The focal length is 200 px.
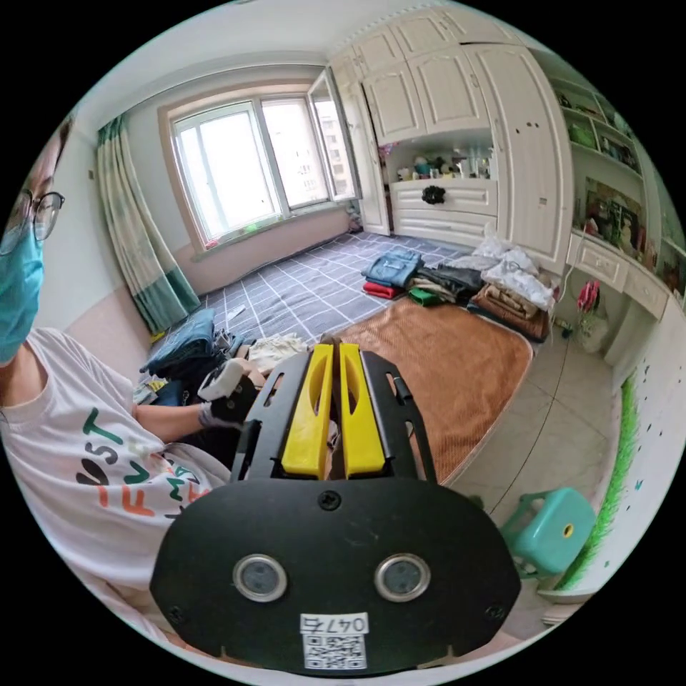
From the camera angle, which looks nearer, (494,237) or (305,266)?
(494,237)

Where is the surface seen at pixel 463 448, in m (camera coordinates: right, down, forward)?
(0.299, 0.257, 0.419)

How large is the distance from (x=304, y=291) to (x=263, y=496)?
1.333 metres

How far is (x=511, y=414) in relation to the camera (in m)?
0.890

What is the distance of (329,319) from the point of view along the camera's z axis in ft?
3.194

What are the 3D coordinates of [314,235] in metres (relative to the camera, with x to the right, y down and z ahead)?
(-0.348, -1.265, 2.071)

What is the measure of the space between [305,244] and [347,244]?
1.566ft

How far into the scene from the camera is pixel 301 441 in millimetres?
65

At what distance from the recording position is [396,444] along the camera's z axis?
0.065 metres

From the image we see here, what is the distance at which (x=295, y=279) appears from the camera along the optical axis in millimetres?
1509

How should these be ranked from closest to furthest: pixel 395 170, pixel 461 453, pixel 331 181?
pixel 461 453
pixel 395 170
pixel 331 181

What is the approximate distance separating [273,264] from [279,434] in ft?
7.283

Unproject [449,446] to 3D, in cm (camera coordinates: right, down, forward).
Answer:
(26.4, 25.1, 43.1)

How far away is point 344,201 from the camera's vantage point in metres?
2.035

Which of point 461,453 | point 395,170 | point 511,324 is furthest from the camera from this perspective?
point 395,170

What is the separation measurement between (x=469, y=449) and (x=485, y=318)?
1.977 ft

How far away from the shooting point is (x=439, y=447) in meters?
0.433

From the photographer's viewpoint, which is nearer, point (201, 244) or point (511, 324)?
point (511, 324)

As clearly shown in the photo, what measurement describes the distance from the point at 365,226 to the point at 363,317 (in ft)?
5.460

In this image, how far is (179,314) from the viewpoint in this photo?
4.653ft

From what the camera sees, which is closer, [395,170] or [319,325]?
[319,325]

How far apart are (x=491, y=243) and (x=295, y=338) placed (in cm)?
136.1

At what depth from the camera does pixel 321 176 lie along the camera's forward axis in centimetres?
196.3
